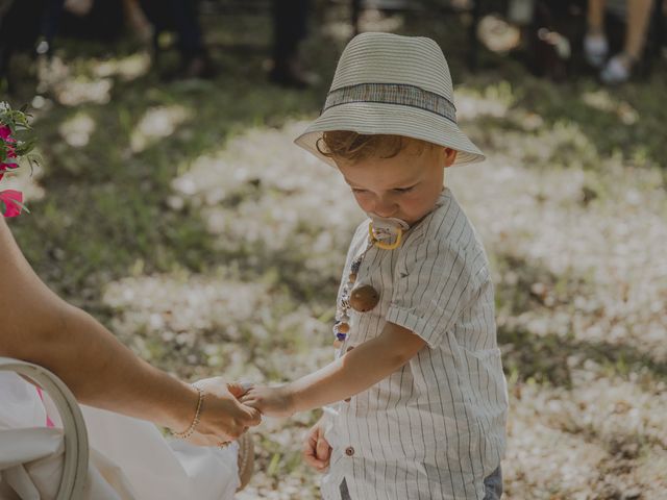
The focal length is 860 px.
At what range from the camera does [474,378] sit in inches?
69.2

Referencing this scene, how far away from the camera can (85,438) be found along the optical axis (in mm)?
1476

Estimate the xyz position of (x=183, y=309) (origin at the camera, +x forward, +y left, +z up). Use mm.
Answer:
(3344, 582, -233)

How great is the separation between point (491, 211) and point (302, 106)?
175 centimetres

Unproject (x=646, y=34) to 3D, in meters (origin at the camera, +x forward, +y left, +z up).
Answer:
(6.01, -2.19, 1.50)

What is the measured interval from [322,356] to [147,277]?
931 mm

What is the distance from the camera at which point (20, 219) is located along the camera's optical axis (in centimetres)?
400

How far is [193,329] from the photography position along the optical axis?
322cm

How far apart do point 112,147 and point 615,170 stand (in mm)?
2691

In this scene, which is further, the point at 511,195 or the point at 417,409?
the point at 511,195

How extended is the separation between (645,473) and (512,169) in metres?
2.33

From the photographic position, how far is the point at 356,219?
3.99 meters

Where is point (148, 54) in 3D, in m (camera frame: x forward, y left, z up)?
(6.42, 1.38, 1.46)

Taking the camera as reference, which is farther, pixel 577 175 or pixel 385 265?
pixel 577 175

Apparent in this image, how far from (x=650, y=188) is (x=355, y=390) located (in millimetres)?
2954

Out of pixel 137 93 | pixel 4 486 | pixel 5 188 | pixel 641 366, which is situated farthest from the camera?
pixel 137 93

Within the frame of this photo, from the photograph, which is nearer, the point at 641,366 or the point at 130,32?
the point at 641,366

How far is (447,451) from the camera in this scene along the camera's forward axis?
1.75m

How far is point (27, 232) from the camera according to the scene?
12.6 feet

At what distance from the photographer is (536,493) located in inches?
95.1

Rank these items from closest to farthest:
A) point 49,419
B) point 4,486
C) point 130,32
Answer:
point 4,486, point 49,419, point 130,32

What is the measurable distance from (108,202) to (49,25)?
1.80 m

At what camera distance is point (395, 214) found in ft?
5.55
